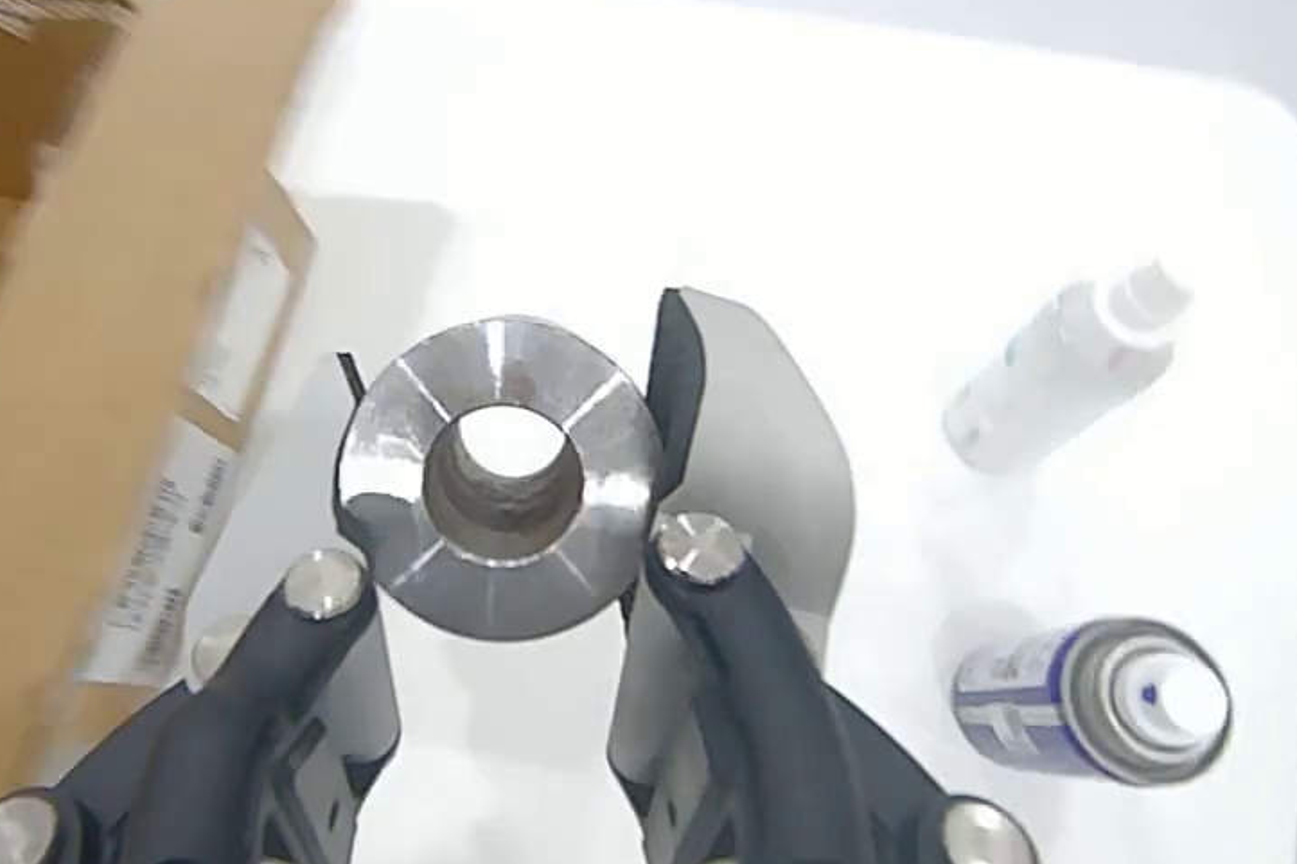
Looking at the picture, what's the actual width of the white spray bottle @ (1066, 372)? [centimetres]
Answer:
Approx. 3.9 centimetres.
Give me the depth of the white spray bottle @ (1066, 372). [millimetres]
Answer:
Approx. 264 millimetres.
